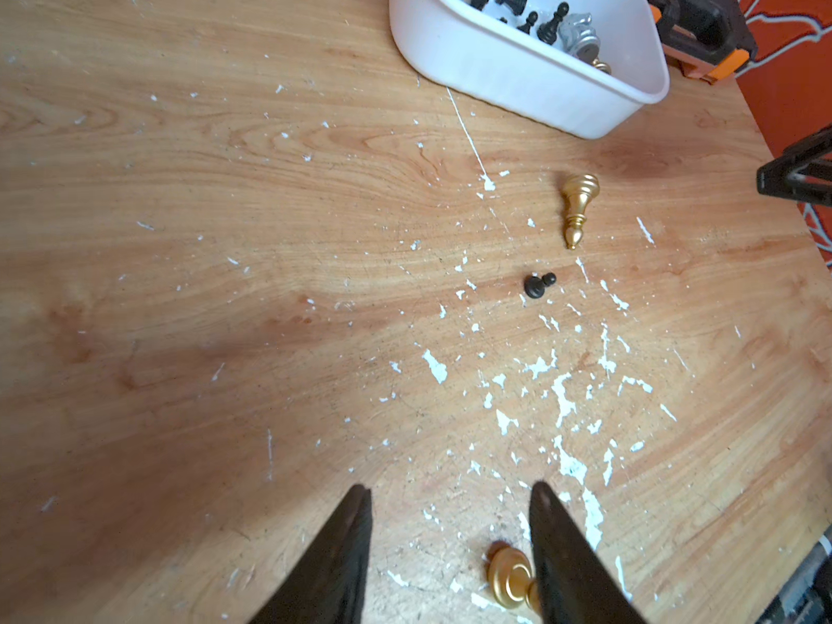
Splitting the photo down the middle, which half would be wrong to throw away if the black pawn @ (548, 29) is needed, right or left? Right.
If this photo were flipped top to bottom, which half would the black pawn appear in, left or right? Right.
